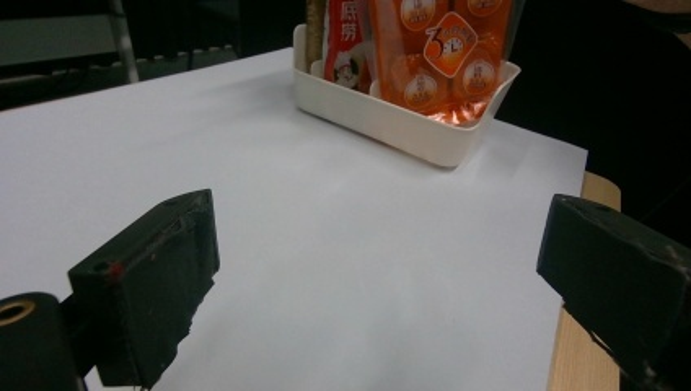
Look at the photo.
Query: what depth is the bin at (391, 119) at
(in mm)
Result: About 363 mm from the camera.
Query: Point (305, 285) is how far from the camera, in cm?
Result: It's 22.9 cm away.
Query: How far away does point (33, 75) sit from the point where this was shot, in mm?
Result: I'd say 1731 mm.
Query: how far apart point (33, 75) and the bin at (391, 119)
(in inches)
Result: Roughly 84.9 in in a straight line.
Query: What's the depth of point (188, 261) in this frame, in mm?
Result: 75 mm or so.
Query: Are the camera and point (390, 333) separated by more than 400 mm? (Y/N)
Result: N
